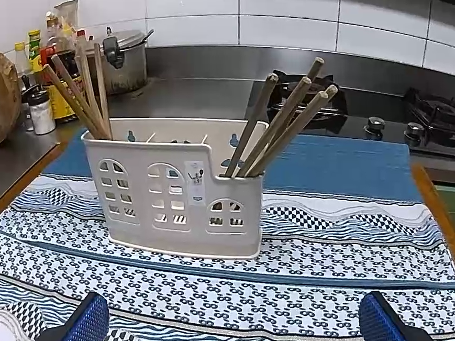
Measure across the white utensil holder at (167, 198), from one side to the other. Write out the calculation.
Physical span ≈ 15.5 cm
Edge pixels: (169, 253), (173, 118)
Span in the image = √((173 − 169)² + (253 − 118)²) = 135 px
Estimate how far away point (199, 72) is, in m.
1.040
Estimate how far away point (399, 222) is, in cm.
41.0
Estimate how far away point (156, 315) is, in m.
0.309
